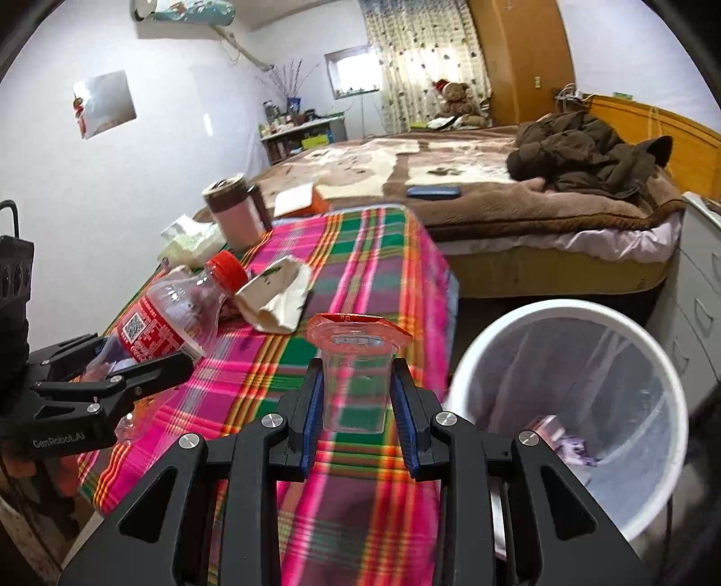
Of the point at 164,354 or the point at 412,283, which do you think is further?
the point at 412,283

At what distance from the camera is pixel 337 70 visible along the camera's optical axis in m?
2.019

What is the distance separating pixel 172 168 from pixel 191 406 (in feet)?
5.764

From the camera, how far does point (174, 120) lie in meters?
1.258

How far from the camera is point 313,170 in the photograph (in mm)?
1181

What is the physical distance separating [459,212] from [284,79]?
268.2 cm

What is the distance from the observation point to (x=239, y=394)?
0.234m

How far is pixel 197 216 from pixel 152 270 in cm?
70.2

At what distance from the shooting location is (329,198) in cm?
78.7

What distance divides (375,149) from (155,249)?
136.9cm

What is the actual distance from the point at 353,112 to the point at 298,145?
639mm

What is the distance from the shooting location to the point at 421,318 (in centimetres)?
27.9

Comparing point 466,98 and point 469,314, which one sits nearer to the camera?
point 469,314

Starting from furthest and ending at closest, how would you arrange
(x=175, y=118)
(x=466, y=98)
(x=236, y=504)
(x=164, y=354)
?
(x=466, y=98)
(x=175, y=118)
(x=164, y=354)
(x=236, y=504)

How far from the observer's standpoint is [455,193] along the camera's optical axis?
2.109ft

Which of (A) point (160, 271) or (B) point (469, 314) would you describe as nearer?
(A) point (160, 271)

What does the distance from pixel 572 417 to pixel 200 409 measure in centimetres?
42.6

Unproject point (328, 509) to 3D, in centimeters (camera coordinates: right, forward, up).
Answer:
(-1.5, 14.1, -13.5)

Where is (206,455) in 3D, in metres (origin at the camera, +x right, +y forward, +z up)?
(-0.042, 0.062, -0.045)

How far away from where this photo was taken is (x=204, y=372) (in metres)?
0.265

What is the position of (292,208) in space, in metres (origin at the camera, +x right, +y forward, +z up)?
(-0.125, 0.543, 0.189)

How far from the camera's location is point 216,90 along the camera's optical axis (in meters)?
1.542

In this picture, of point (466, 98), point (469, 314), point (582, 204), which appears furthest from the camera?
point (466, 98)
